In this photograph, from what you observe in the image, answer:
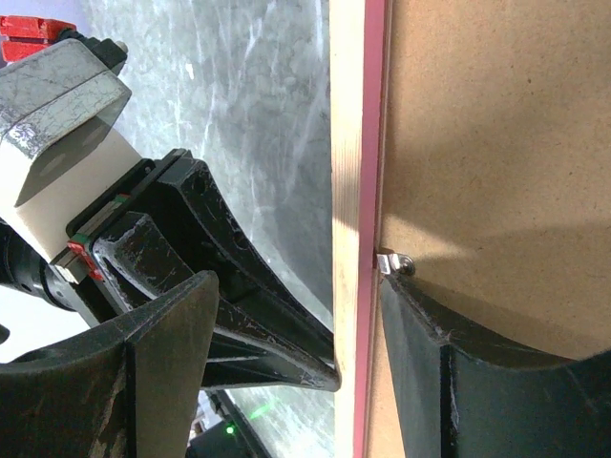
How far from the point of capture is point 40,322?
0.639 meters

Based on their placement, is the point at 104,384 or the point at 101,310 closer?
the point at 104,384

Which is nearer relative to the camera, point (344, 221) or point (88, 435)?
point (88, 435)

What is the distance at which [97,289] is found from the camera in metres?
0.173

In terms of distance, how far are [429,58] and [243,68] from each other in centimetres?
12.7

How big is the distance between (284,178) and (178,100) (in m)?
0.151

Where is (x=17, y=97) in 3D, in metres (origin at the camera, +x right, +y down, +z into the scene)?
(-0.078, -0.035, 0.112)

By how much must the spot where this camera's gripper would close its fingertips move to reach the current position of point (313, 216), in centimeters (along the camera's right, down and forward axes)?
(0.6, -2.4, 5.4)

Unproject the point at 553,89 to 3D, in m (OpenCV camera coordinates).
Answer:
(0.051, -0.029, 0.084)

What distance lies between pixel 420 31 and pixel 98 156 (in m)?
0.129

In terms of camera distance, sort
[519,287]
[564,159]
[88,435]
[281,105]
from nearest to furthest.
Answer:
[88,435] < [564,159] < [519,287] < [281,105]

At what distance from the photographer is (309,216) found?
0.207 metres

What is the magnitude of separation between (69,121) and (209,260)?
0.089 meters

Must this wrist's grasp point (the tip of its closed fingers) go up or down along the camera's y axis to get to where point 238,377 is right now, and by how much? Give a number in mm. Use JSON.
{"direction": "down", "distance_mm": 56}

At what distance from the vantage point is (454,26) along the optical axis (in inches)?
3.83

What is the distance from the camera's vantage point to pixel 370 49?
0.370 feet

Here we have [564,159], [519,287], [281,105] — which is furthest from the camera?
[281,105]

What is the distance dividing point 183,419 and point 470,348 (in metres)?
0.078

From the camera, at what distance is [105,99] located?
0.419 feet

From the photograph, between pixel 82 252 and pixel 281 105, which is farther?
pixel 281 105

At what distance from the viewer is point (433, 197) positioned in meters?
0.121

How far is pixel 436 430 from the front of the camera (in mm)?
81

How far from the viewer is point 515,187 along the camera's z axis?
99 mm

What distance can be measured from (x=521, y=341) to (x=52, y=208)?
0.518 feet

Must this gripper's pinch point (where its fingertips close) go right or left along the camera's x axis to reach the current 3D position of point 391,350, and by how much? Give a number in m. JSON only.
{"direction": "right", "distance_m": 0.028}

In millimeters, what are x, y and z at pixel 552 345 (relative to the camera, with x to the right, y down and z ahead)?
(64, 30, 105)

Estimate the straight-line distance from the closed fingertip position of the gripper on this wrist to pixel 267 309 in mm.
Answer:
52
